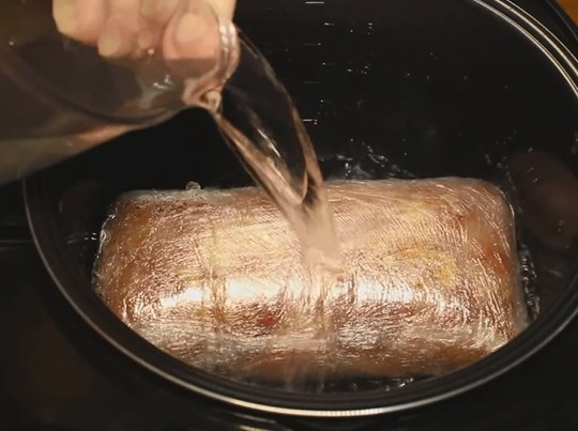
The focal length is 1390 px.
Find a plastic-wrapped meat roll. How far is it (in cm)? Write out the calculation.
Position in the image: (262, 278)
Endpoints: (95, 278), (519, 285)
Size in pixels = sqrt((519 - 95)^2 + (285 - 278)^2) = 424 px
Physical size: about 24.5 cm
Distance from the camera = focal length * physical size / size in pixels = 1390 * 24.5 / 424 = 80.3 cm
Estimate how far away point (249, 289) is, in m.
0.798
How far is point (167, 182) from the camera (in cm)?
87.5
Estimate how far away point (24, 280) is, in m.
0.732
